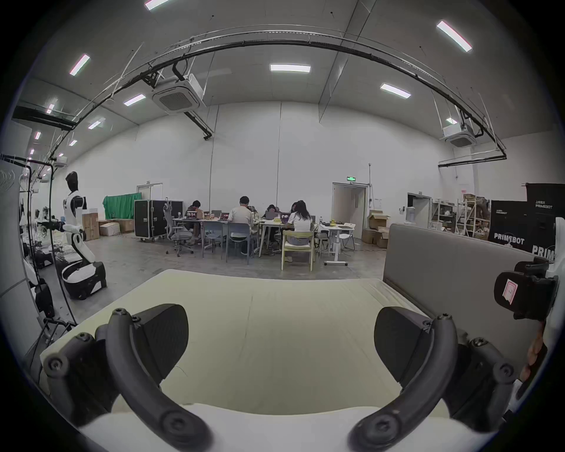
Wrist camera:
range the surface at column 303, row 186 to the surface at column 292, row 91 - 3.71 m.
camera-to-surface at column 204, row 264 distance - 2.92 m.
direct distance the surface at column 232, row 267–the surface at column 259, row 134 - 5.07 m.
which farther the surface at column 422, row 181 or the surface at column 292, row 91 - The surface at column 422, row 181.
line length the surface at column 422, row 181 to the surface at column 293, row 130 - 6.45 m.
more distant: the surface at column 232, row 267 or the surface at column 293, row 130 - The surface at column 293, row 130.
